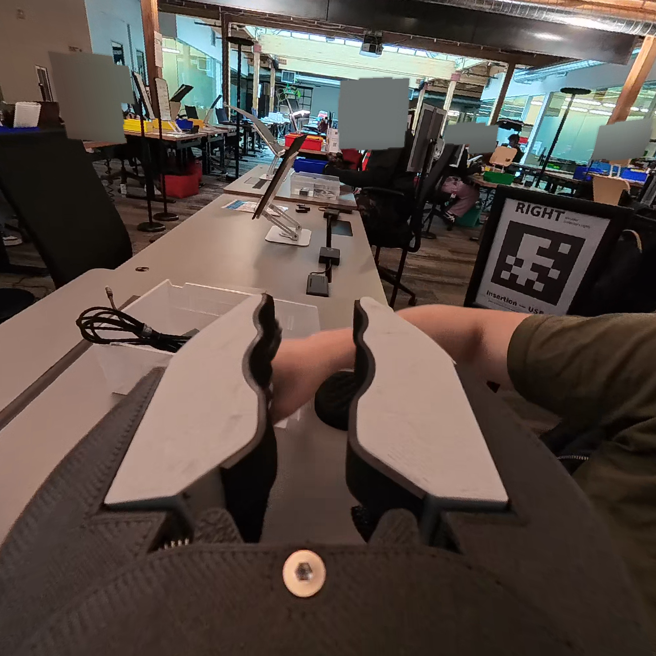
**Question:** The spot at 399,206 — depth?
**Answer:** ~224.2 cm.

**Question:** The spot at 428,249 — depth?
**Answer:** ~390.4 cm.

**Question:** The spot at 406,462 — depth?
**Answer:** ~7.0 cm.

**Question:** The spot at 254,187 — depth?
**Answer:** ~211.8 cm.

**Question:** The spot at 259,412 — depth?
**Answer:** ~8.0 cm.

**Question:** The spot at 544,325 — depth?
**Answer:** ~45.5 cm.

